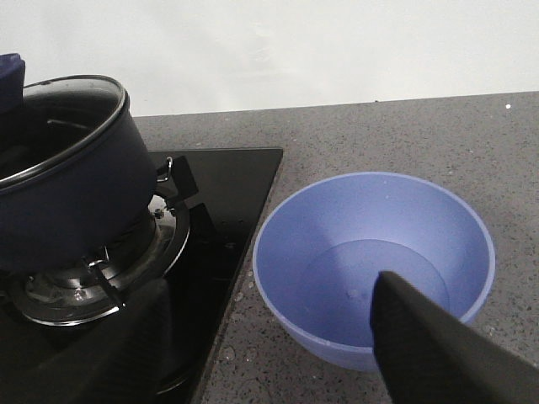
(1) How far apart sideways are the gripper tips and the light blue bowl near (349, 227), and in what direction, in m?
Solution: 0.065 metres right.
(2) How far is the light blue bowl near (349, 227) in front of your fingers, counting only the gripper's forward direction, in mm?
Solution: Approx. 207 millimetres.
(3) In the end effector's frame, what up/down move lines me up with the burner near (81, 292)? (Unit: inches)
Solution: 5.4 inches down.
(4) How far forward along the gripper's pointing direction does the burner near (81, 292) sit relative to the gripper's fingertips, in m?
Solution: Approx. 0.212 metres.
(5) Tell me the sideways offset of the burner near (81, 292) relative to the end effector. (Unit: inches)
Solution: 6.5 inches left.
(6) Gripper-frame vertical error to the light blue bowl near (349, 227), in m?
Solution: 0.074 metres down.
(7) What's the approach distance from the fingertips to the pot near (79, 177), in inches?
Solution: Approx. 6.9 inches.
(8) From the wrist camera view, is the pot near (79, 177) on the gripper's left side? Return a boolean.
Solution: True
